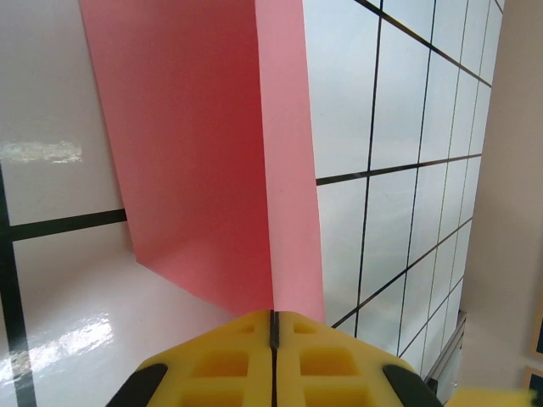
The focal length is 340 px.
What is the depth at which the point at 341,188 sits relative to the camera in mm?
203

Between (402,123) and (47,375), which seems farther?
(402,123)

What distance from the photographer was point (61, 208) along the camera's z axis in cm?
9.1

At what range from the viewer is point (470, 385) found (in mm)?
657

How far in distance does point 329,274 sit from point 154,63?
16.3 cm

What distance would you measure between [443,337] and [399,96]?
1.377 ft

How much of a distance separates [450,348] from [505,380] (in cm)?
16.4

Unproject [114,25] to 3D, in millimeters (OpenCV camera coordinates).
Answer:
(-39, -45, 83)

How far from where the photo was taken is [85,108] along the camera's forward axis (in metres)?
0.091

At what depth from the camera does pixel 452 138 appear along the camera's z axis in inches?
14.82

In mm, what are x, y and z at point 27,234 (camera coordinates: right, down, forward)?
(-62, 7, 86)

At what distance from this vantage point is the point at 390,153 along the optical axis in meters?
0.251

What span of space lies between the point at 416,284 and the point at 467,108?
229 millimetres

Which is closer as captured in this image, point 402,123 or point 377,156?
point 377,156

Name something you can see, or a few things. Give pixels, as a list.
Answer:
- paper (204,144)

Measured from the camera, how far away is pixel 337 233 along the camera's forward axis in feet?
0.682

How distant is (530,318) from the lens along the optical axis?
57.8 cm

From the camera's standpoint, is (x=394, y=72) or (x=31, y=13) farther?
(x=394, y=72)
